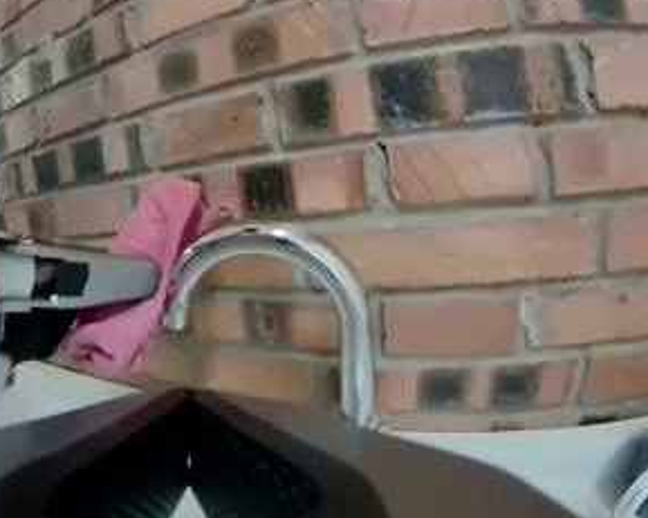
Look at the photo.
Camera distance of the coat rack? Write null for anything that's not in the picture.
null
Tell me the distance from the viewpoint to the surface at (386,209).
10.8 inches
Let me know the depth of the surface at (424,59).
9.4 inches
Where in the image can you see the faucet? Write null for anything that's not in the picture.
(299,254)
